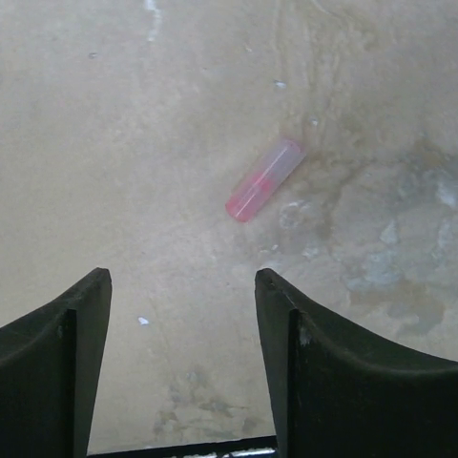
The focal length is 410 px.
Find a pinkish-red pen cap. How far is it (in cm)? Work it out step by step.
Position in the image: (263, 177)
Edges: (232, 217), (296, 142)
Span in pixels = sqrt((296 - 232)^2 + (217 - 142)^2) = 99 px
Real span: about 4.3 cm
Depth = focal length * real span / span in pixels = 410 * 4.3 / 99 = 17.8 cm
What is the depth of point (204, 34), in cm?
15.8
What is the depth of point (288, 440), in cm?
10.3
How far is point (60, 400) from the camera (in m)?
0.089
